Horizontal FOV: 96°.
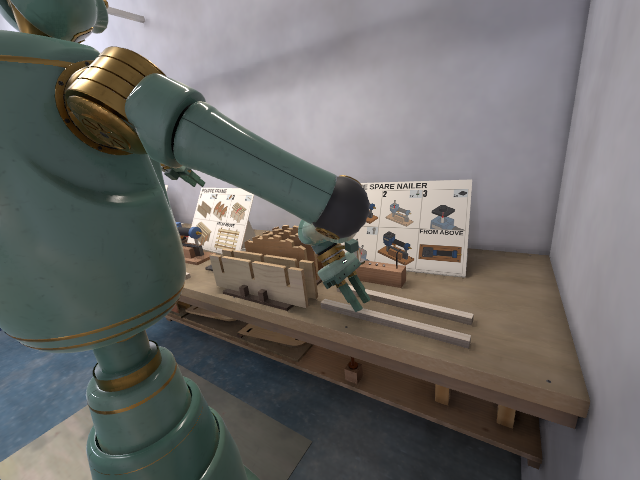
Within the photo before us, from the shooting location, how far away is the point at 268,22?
118.1 cm

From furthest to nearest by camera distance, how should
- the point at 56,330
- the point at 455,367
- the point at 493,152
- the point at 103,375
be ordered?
1. the point at 493,152
2. the point at 103,375
3. the point at 455,367
4. the point at 56,330

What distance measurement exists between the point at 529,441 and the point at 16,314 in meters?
1.16

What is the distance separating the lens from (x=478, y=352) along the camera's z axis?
57.4 centimetres

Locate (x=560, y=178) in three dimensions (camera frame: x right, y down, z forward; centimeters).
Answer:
(71.6, -18.3, 86.4)

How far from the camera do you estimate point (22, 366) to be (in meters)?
2.00

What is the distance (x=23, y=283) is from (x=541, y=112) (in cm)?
121.0

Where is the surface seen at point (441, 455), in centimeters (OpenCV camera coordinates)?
(49.0, 87.0, 117.2)

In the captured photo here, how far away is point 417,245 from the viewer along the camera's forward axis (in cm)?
93.4

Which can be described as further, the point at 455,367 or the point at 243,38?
the point at 243,38

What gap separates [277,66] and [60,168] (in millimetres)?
1072

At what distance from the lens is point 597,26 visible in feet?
2.08

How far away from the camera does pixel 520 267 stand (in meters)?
0.88

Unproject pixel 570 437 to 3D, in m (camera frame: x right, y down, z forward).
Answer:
(0.467, 0.368, 0.542)

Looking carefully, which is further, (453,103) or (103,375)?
(453,103)

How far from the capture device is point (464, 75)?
2.963 ft

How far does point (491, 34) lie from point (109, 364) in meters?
1.28

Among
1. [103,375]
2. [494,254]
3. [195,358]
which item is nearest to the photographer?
[103,375]

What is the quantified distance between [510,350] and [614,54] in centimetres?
56.2

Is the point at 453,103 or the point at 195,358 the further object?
the point at 195,358

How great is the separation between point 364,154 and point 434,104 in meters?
0.30

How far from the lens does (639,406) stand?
31.4 centimetres

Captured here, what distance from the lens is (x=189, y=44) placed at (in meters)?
1.43
